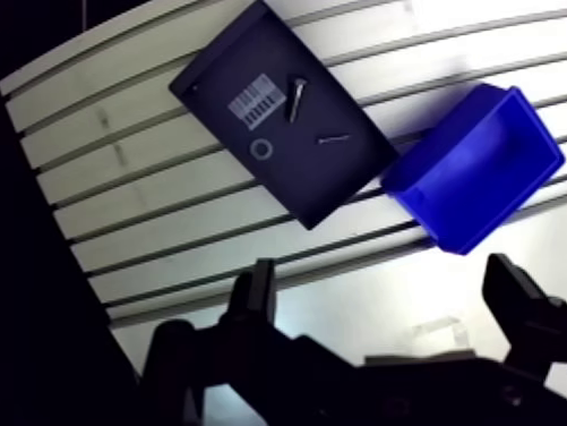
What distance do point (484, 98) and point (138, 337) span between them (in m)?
0.510

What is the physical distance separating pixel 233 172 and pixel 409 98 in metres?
0.204

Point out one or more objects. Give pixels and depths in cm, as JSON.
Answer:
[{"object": "dark tray", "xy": [315, 181], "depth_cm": 46.2}, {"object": "blue bin", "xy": [474, 168], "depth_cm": 45.6}, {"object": "small washer", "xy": [263, 148], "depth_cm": 44.9}, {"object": "slotted table", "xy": [156, 215], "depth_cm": 49.5}, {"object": "thin screw", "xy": [334, 138], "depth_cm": 44.0}, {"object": "white barcode label", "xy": [255, 101], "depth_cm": 43.1}]

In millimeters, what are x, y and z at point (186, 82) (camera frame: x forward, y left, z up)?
(402, 95, 127)

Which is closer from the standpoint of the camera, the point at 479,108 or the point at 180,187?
the point at 479,108

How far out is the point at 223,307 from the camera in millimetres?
520

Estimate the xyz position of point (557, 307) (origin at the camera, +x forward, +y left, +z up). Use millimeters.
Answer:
(117, -87, -30)

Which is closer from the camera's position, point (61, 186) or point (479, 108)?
point (479, 108)

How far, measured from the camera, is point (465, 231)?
429 mm

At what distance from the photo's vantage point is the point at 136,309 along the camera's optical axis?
0.547m

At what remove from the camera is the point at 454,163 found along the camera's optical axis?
456mm

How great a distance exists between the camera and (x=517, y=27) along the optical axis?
0.391 meters

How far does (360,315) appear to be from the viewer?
1.719 ft

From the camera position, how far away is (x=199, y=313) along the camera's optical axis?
0.525m

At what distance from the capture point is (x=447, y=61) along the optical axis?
41.2 centimetres

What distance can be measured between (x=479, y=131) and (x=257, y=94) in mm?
245

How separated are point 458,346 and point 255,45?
1.503 feet
